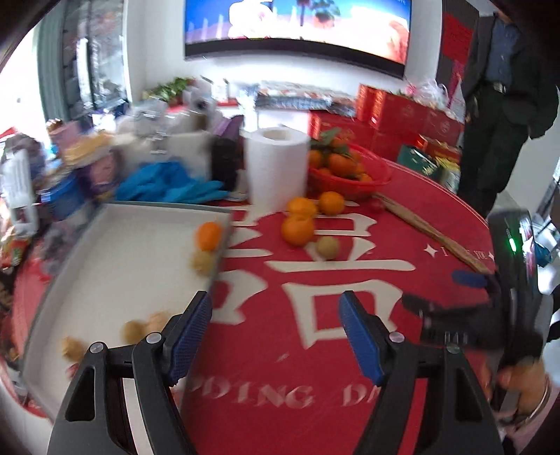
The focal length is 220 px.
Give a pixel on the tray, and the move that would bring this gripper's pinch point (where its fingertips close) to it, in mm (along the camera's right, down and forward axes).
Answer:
(105, 252), offset (-226, -16, 92)

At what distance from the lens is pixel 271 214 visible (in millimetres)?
291

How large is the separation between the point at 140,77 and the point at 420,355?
227.7 centimetres

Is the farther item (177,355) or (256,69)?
(256,69)

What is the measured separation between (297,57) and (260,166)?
5.796 feet

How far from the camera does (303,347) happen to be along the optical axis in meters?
0.171

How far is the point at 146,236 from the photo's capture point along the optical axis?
0.247 meters

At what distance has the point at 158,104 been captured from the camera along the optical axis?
0.732ft

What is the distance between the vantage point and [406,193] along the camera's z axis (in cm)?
36.2

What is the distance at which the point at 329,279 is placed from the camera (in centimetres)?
22.3

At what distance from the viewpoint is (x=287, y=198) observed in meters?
0.285

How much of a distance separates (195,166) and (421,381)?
38.2 cm

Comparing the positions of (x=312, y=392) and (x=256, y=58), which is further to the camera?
(x=256, y=58)

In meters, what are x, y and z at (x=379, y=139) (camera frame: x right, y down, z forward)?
(0.724, -0.686, 1.251)

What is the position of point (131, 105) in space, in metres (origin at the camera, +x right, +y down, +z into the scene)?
(-1.237, -1.148, 1.275)

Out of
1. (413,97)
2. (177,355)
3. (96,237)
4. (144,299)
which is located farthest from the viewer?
(413,97)

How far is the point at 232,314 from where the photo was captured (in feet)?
0.625

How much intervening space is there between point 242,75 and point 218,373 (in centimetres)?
196.9
